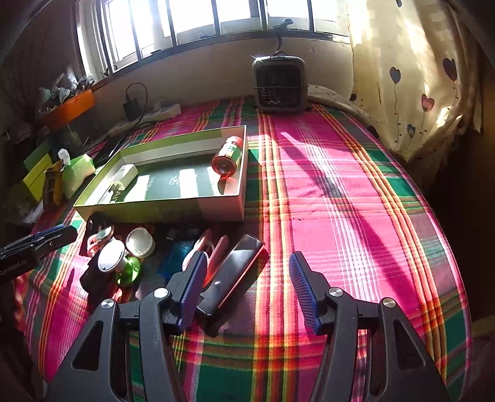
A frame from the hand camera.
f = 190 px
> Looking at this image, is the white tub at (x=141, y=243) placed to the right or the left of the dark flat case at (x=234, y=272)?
left
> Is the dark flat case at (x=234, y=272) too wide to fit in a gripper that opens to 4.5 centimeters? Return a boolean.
False
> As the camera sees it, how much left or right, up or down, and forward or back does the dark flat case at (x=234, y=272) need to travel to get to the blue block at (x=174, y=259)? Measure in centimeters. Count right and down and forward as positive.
[-5.1, -0.5, 0.9]
